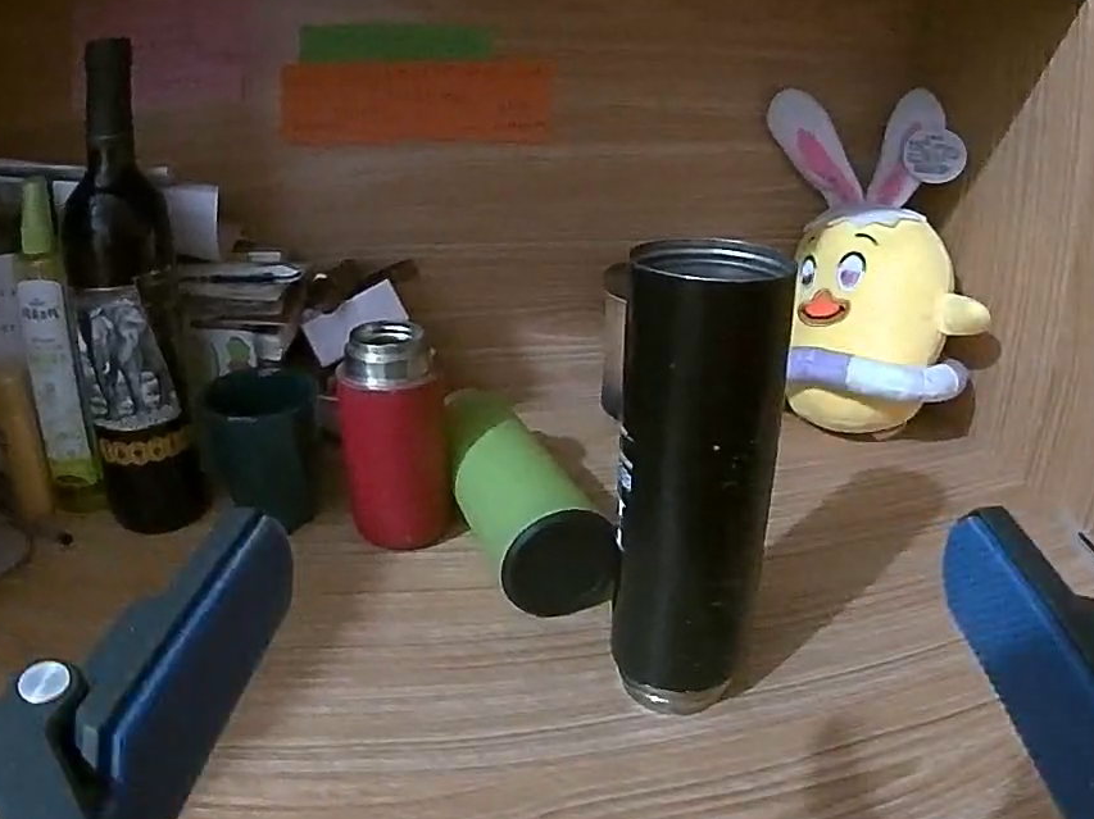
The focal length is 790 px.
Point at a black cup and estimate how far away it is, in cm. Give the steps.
Pixel: (694, 468)
Opposite edges: (620, 471), (773, 481)
Size in the image = sqrt((773 - 620)^2 + (481 - 471)^2) = 153 px
Physical size ≈ 5.9 cm
Depth = focal length * physical size / size in the image = 790 * 5.9 / 153 = 30.5 cm
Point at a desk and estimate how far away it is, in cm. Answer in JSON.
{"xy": [493, 808], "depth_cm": 26.5}
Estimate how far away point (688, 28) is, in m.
0.601
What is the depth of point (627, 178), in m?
0.629
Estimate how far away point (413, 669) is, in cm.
34.3
